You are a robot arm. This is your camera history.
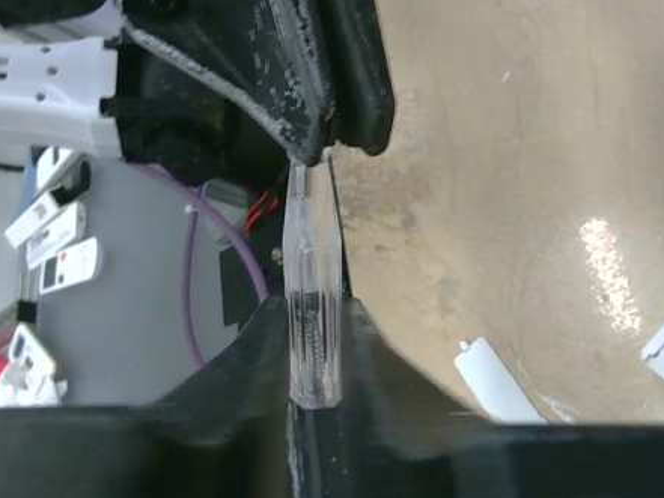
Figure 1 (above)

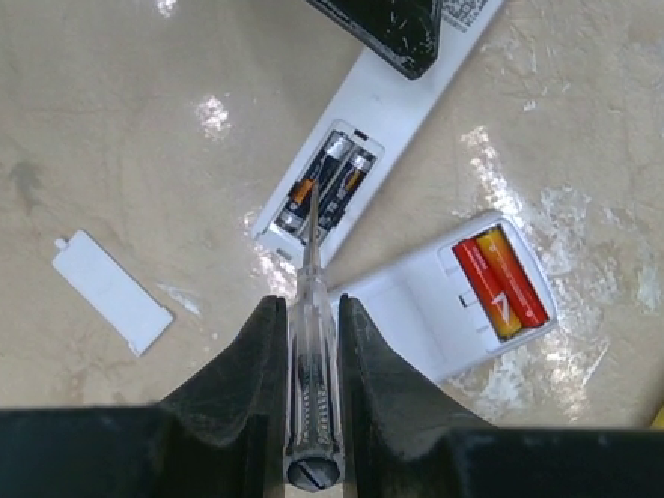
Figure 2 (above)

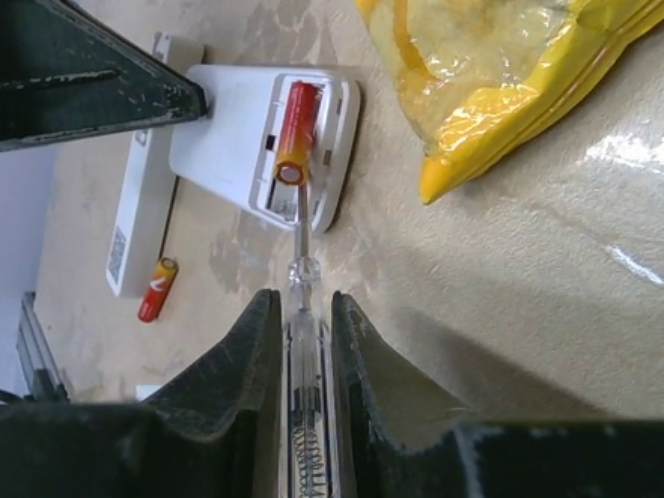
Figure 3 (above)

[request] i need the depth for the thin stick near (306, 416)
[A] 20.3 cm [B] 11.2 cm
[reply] [B] 11.2 cm
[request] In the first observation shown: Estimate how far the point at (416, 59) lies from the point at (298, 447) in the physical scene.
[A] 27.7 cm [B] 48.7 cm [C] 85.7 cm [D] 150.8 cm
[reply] [A] 27.7 cm
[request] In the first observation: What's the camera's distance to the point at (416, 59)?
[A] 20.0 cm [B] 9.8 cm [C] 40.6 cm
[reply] [C] 40.6 cm
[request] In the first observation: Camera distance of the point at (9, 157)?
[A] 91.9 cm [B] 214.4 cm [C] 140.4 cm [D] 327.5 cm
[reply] [B] 214.4 cm
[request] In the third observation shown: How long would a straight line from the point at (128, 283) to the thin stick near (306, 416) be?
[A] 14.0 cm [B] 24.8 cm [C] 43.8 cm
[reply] [B] 24.8 cm
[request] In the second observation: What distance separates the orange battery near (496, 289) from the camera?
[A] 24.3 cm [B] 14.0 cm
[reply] [A] 24.3 cm
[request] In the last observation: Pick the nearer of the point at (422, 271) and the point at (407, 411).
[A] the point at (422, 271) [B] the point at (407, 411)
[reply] [B] the point at (407, 411)
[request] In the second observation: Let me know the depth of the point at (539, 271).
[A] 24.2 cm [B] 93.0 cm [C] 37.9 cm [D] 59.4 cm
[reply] [A] 24.2 cm
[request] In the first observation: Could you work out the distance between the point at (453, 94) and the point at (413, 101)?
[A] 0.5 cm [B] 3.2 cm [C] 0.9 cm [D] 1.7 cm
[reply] [B] 3.2 cm
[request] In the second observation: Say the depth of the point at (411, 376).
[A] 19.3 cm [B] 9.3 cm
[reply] [B] 9.3 cm
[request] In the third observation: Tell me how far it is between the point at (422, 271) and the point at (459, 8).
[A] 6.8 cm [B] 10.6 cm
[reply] [A] 6.8 cm
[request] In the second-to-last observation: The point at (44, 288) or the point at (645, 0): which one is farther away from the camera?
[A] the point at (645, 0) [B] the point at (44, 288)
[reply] [B] the point at (44, 288)
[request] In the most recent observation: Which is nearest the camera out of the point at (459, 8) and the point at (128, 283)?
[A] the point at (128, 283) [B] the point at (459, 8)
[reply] [B] the point at (459, 8)
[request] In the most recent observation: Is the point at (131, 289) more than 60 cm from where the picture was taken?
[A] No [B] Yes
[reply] [A] No
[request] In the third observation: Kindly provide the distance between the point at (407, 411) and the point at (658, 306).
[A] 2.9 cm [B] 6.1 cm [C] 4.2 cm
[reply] [B] 6.1 cm
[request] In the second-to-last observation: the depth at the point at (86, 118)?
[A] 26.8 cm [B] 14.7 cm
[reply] [A] 26.8 cm
